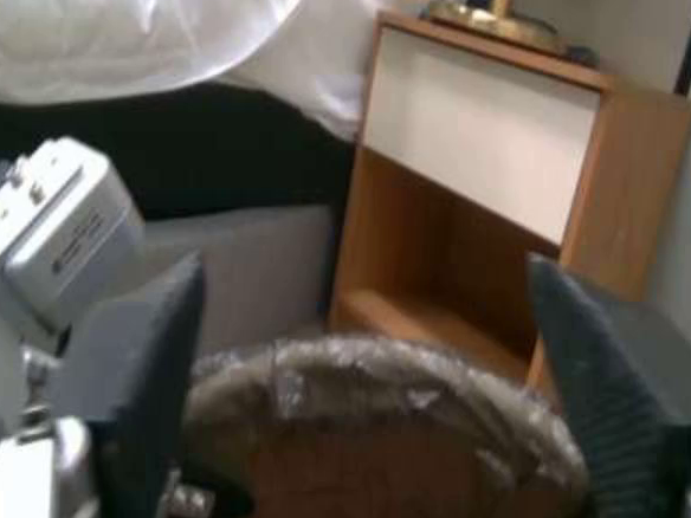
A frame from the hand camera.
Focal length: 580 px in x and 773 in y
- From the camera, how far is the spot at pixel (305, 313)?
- Looks like 1036 millimetres.
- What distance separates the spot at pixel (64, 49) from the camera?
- 588 millimetres or so.
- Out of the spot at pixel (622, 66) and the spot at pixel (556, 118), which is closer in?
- It's the spot at pixel (556, 118).
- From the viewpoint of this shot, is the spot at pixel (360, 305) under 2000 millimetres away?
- yes
